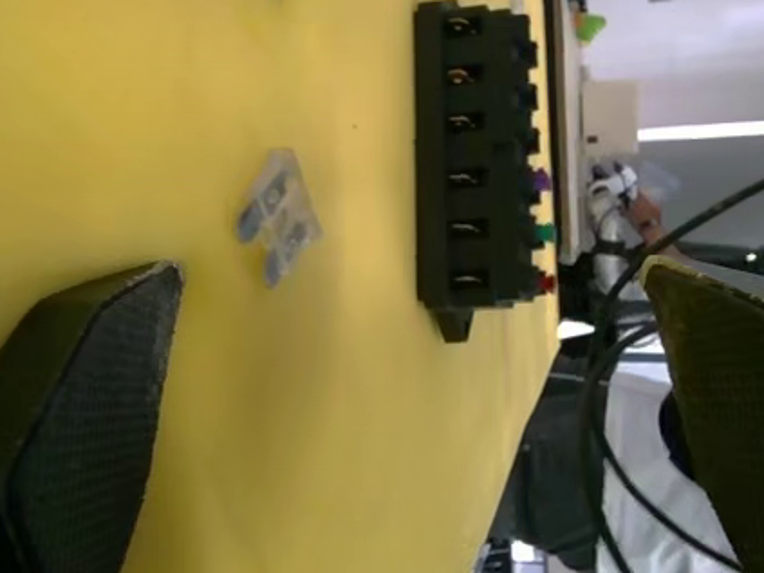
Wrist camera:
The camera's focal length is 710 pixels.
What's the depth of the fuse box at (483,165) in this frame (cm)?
approx. 21.2 centimetres
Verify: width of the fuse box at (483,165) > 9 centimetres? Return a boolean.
false
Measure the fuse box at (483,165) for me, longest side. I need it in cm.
approx. 9.3 centimetres
